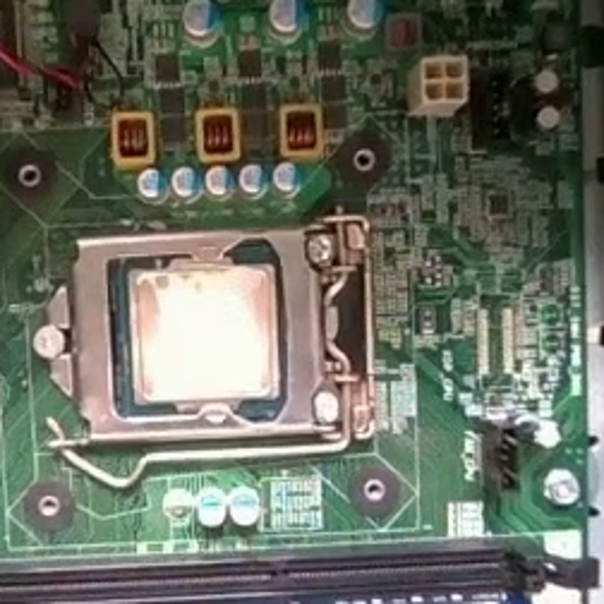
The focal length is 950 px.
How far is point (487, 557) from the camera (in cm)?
21.4
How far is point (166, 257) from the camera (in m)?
0.210
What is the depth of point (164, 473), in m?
0.219
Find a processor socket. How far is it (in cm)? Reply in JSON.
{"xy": [219, 343], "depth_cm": 21.1}
